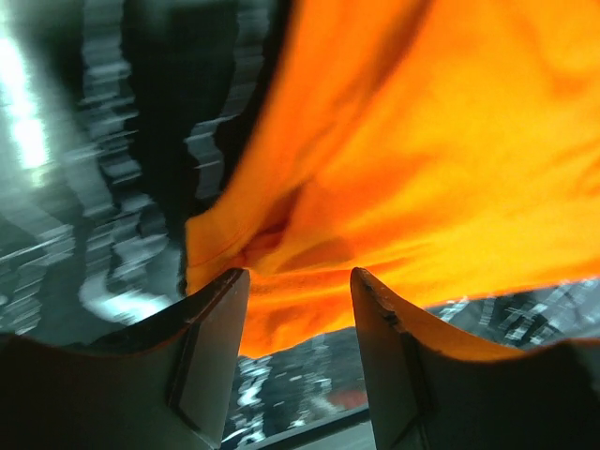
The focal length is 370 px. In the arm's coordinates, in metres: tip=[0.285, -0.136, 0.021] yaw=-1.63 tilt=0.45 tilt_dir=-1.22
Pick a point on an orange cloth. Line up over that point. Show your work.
Orange cloth: pixel (424, 149)
Going straight down, the gripper lands at: (288, 262)
Offset right in the image ≈ 0.061 m
Offset up in the image ≈ 0.041 m
Image right, in the arm's axes = (cos(yaw), sin(yaw)) = (cos(-1.63), sin(-1.63)) = (-0.059, -0.998)
Image up, in the arm's axes = (-sin(yaw), cos(yaw)) = (0.998, -0.059)
Move = offset right * image right + offset up * image up = 0.061 * (-0.059, -0.998) + 0.041 * (0.998, -0.059) = (0.037, -0.063) m
Target = tip + move = (0.285, -0.136) + (0.037, -0.063) = (0.322, -0.199) m
Distance to move = sqrt(0.037^2 + (-0.063)^2) = 0.073 m
Lined up already (within 0.02 m)? 0.073 >= 0.02, so no
